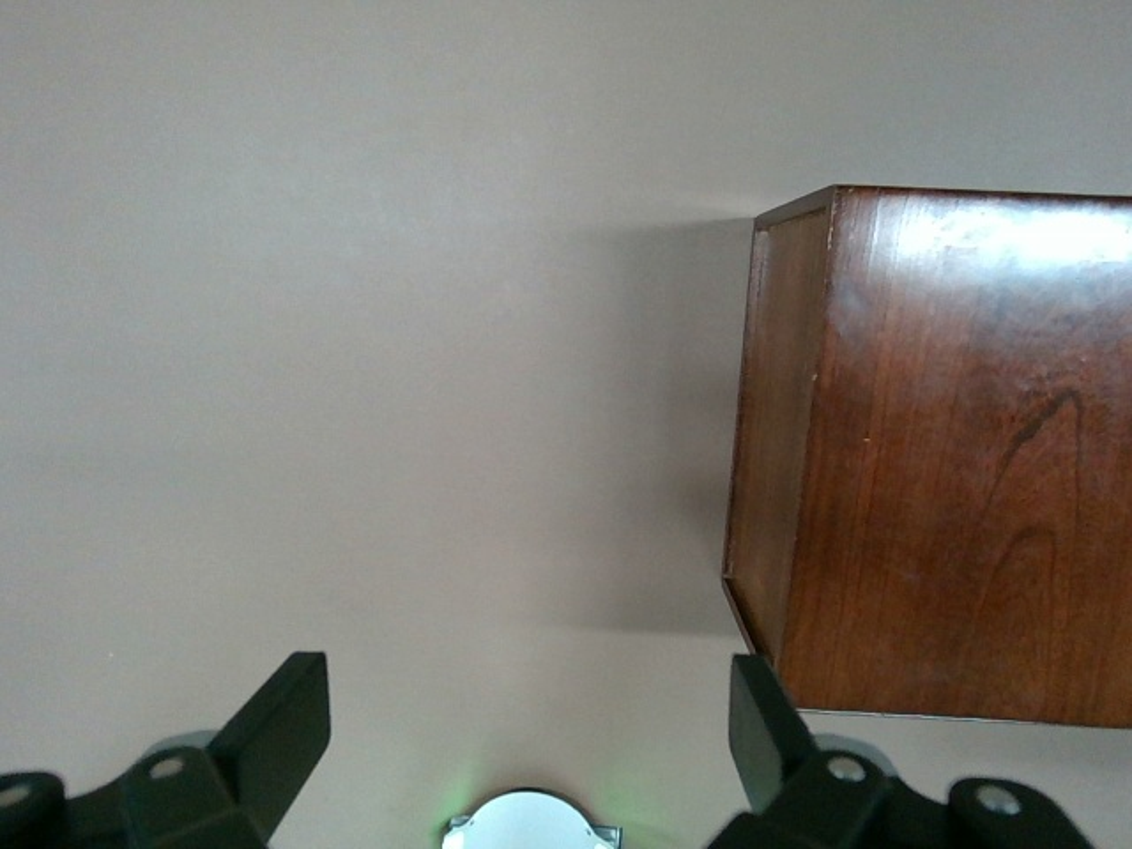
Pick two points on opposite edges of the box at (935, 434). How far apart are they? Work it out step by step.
True size ≈ 33.9 cm
Opposite edges: (924, 713), (945, 192)
Size in the image = √((945 − 924)² + (713 − 192)²) = 521 px
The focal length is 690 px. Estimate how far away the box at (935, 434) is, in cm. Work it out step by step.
Depth = focal length × true size / size in the image = 690 × 33.9 / 521 = 44.9 cm
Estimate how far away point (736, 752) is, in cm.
14.4
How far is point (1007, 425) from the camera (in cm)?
42.2
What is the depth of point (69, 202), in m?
0.62
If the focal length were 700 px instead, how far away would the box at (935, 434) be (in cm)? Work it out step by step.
Depth = focal length × true size / size in the image = 700 × 33.9 / 521 = 45.5 cm
